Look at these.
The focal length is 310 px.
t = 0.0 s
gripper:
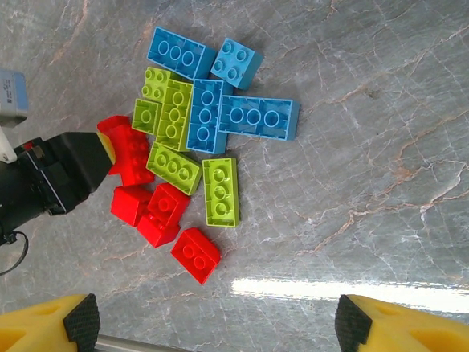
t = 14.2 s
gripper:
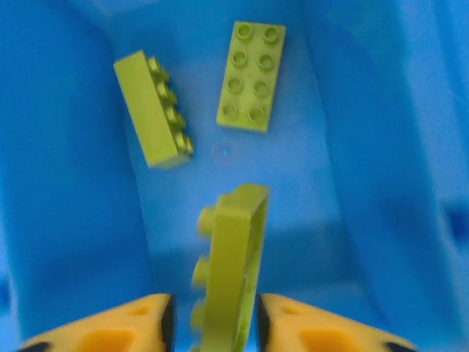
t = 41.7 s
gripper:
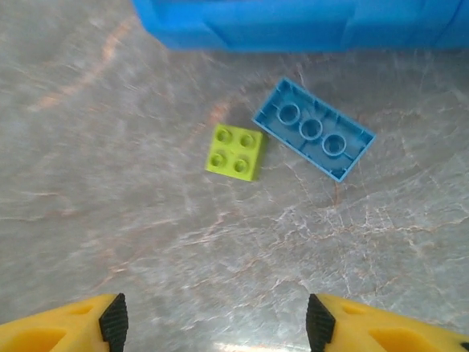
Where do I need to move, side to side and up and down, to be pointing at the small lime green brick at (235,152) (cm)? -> Right by 1.3 cm, then up by 0.6 cm
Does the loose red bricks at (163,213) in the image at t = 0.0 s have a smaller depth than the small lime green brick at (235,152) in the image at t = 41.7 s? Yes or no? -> No
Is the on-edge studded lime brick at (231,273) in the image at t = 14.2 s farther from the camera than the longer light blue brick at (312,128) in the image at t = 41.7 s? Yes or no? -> No
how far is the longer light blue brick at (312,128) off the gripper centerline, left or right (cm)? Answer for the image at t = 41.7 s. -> Right by 5.7 cm
